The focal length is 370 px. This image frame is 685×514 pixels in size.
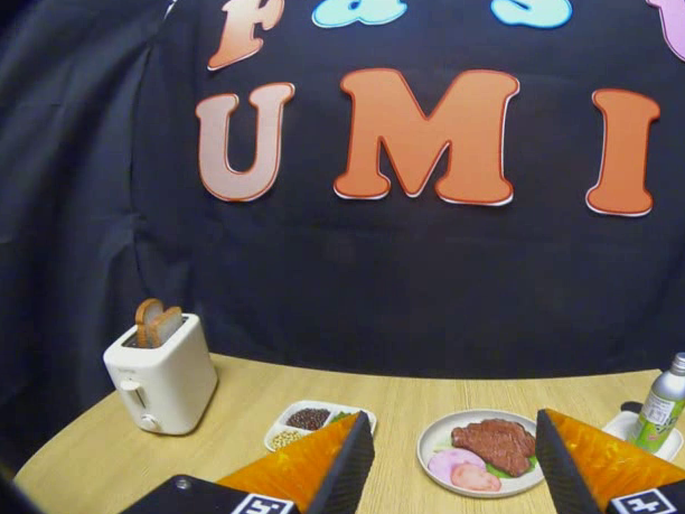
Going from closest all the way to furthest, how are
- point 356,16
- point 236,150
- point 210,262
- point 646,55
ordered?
point 646,55, point 356,16, point 236,150, point 210,262

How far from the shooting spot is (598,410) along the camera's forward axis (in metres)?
0.49

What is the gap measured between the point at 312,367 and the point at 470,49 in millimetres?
967

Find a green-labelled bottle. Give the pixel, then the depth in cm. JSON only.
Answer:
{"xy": [664, 403], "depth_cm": 31.7}

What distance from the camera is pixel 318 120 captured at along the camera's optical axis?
79.2 centimetres

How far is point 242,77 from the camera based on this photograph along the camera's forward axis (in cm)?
84.8

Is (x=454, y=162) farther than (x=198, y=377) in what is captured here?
Yes

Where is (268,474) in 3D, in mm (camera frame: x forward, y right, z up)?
(96, -30, -76)

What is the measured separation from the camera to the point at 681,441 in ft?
1.05

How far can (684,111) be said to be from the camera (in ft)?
1.57

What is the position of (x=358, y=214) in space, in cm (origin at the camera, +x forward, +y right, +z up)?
(80.6, 3.3, 10.7)

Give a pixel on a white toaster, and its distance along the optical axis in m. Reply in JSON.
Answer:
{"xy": [160, 377], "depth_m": 0.496}

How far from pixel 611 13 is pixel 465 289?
2.768 feet

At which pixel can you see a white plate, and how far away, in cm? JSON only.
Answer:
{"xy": [431, 463], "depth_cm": 43.5}

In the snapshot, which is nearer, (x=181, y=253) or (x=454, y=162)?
(x=454, y=162)

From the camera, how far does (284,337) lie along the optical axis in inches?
38.05

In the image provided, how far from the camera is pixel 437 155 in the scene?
71.0 centimetres

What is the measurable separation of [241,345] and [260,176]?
0.55 meters

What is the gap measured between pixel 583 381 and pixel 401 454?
0.43 m

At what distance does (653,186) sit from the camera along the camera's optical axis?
55.5 centimetres
